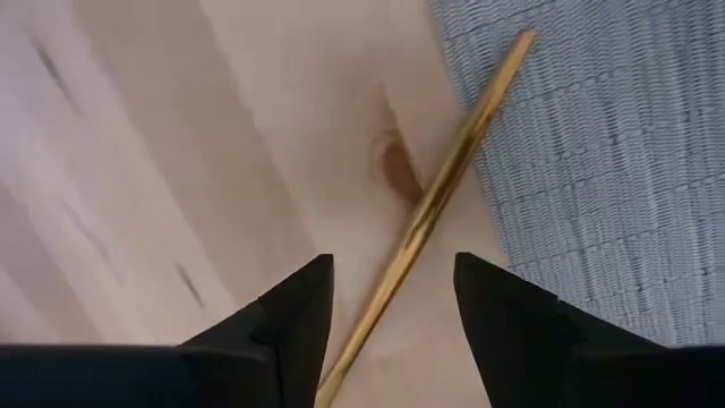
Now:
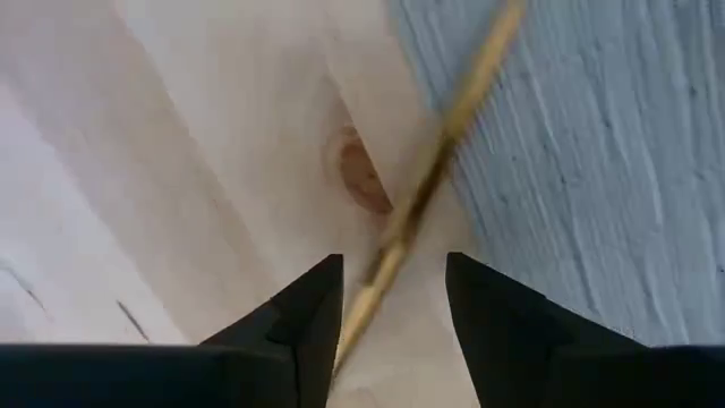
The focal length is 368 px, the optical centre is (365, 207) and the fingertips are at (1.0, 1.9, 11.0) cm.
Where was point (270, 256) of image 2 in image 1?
[315, 237]
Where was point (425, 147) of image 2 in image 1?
[454, 147]
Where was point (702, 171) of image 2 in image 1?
[694, 184]
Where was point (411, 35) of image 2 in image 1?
[452, 52]
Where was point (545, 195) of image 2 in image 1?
[556, 196]
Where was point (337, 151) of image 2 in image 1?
[381, 148]
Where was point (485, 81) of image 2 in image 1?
[507, 93]
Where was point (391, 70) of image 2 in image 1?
[431, 81]
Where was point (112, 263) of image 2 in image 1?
[180, 234]
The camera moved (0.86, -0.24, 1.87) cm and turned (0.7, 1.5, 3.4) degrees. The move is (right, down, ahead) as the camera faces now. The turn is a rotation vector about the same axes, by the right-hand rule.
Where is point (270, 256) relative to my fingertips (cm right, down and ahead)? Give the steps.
In image 1: (315, 237)
Lens distortion: small
Without the rotation = (315, 237) rotated by (-0.7, -1.5, -3.4) degrees = (307, 245)
Disparity in x = 307 - 270 = 37 px
Pixels from centre = 307 - 365 = -58 px
Depth = (focal length · move right - pixels from centre · move ahead) / disparity = (368 · 0.86 - (-58) · 1.87) / 37 = (316.48 - (-108.46)) / 37 = 424.94 / 37 = 11.5 cm
Right of the camera = (x - centre x) · depth / focal length = (270 - 365) · 11.5 / 368 = -3.0 cm
Down from the camera = (y - centre y) · depth / focal length = (256 - 207) · 11.5 / 368 = 1.5 cm
From the fingertips = (right, down, depth) - fingertips = (-3.0, 1.5, 11.5) - (1.0, 1.9, 11.0) = (-4.0, -0.4, 0.5) cm
Between the fingers? maybe
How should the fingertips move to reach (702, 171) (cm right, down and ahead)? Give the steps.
In image 1: (694, 184)
Lens distortion: small
Without the rotation = (694, 184) rotated by (-0.7, -1.5, -3.4) degrees = (675, 170)
Disparity in x = 675 - 702 = -27 px
Pixels from centre = 675 - 365 = 310 px
Depth = (focal length · move right - pixels from centre · move ahead) / disparity = (368 · 0.86 - 310 · 1.87) / (-27) = (316.48 - 579.7) / (-27) = -263.22 / (-27) = 9.7 cm
Right of the camera = (x - centre x) · depth / focal length = (702 - 365) · 9.7 / 368 = 8.9 cm
Down from the camera = (y - centre y) · depth / focal length = (171 - 207) · 9.7 / 368 = -0.9 cm
From the fingertips = (right, down, depth) - fingertips = (8.9, -0.9, 9.7) - (1.0, 1.9, 11.0) = (7.9, -2.8, -1.3) cm
Between the fingers? no
